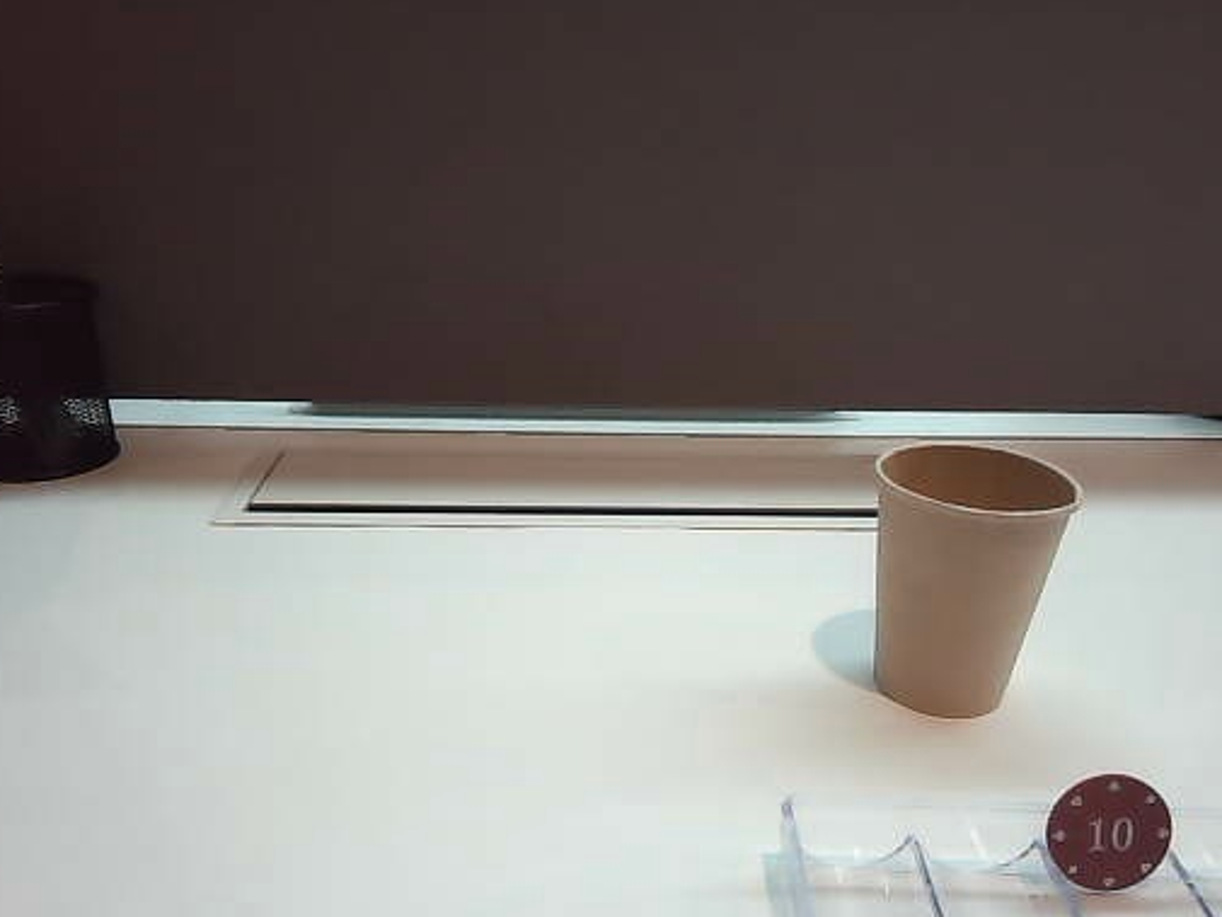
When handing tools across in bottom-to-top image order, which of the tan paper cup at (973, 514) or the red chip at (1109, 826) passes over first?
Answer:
the red chip
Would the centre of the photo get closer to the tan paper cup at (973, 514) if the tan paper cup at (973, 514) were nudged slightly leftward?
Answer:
yes
